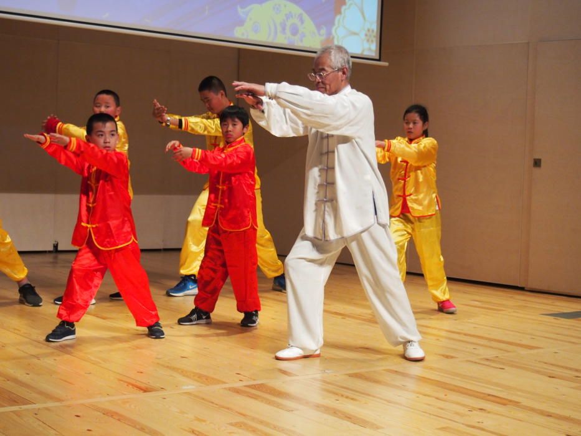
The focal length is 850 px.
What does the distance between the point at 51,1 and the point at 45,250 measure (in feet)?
12.4

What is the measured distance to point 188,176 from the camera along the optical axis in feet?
29.6

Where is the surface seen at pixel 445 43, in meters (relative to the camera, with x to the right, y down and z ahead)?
(1.31, -1.48, 7.23)

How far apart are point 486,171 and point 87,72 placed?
3911mm

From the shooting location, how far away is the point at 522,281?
6.77 metres

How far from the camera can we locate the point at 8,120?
787 centimetres

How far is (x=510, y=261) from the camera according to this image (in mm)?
6848

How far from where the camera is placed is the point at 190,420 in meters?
2.85

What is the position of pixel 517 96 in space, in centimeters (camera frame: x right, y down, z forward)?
(180, -97, 677)

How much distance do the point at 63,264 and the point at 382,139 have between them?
3053 mm

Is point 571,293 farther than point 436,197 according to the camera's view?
Yes

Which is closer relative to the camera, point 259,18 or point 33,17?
point 33,17

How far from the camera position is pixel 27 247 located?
8.13m

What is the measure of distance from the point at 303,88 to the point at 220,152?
0.94 meters

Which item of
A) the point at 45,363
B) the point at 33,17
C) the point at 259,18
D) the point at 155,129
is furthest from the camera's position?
the point at 155,129

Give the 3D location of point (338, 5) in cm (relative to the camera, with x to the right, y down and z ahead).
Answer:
(35, -156, 629)

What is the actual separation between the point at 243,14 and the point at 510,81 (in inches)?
92.2

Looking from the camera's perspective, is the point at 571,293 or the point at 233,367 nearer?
the point at 233,367

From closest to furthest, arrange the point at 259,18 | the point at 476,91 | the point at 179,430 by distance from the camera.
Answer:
the point at 179,430
the point at 259,18
the point at 476,91

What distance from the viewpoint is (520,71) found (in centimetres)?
675

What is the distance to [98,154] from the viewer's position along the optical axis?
12.6 feet

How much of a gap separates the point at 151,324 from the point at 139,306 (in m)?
0.13

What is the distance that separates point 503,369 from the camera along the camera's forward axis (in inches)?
150
